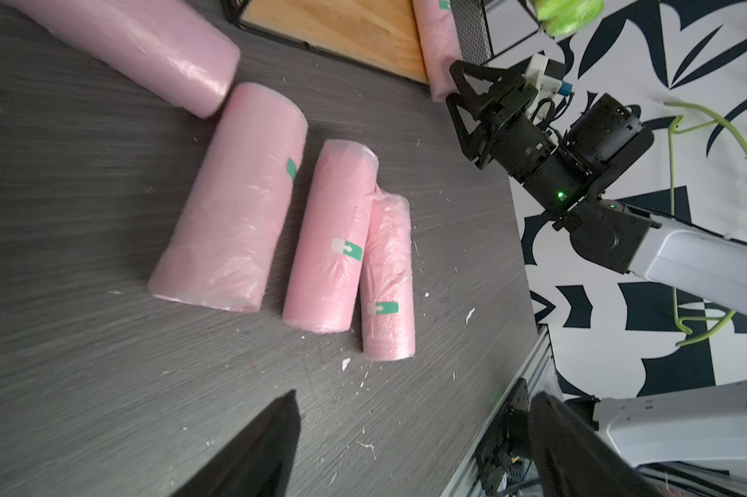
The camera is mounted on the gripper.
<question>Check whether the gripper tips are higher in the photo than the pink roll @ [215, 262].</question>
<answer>no</answer>
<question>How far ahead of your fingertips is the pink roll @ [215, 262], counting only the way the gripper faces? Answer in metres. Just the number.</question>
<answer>0.070</answer>
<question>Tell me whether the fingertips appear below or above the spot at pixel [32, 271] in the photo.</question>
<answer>below</answer>
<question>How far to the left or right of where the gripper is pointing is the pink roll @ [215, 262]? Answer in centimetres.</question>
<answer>left: 10.1</answer>
